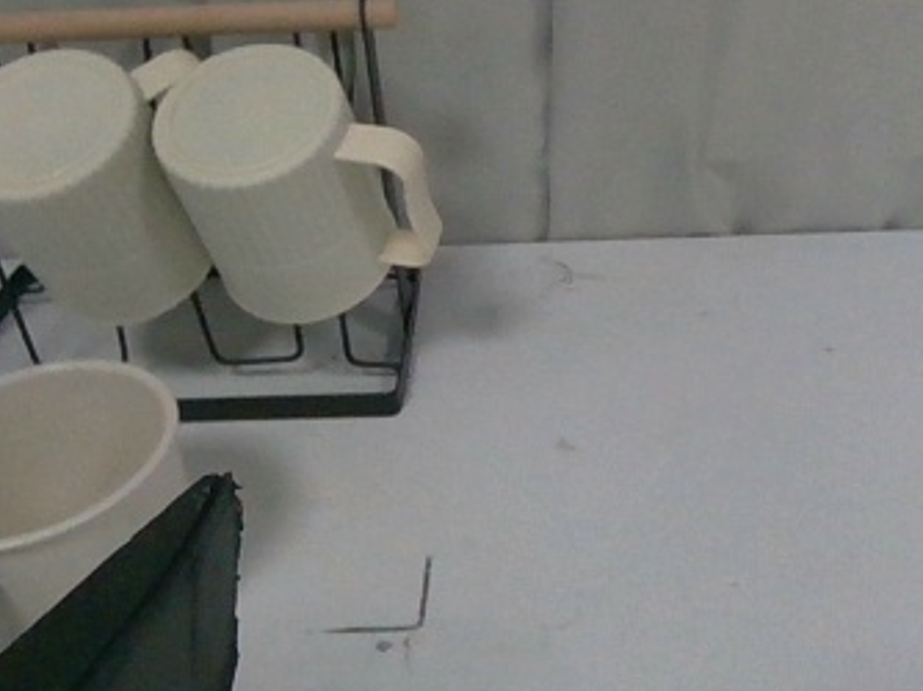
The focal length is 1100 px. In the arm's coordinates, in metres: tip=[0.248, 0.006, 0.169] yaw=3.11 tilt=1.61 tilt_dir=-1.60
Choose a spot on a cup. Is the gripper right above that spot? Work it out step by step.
Cup: at (26, 468)
Where the gripper would land: below the image
Gap right in the image ≈ -0.215 m
Gap up in the image ≈ 0.245 m
Image right, in the arm's axes = (cos(yaw), sin(yaw)) = (cos(3.11), sin(3.11)) = (-1.000, 0.032)
Image up, in the arm's axes = (-sin(yaw), cos(yaw)) = (-0.032, -1.000)
Move = gap right · image right + gap up · image up = -0.215 · (-1.000, 0.032) + 0.245 · (-0.032, -1.000) = (0.207, -0.252) m
Target = tip + move = (0.248, 0.006) + (0.207, -0.252) = (0.455, -0.246) m
Length of the move = √(0.207² + (-0.252)²) = 0.326 m
Lined up (within 0.02 m)? 0.326 ≥ 0.02, so no
